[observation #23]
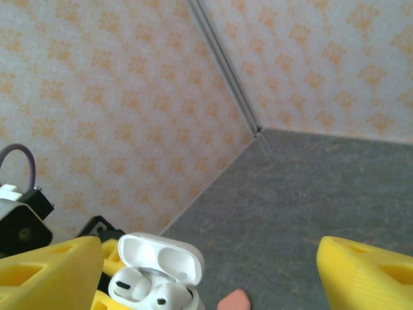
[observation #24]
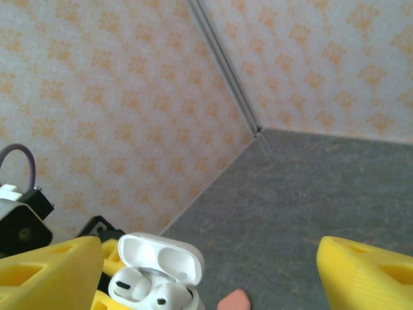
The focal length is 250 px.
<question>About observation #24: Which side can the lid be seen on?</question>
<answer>left</answer>
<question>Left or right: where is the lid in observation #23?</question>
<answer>left</answer>
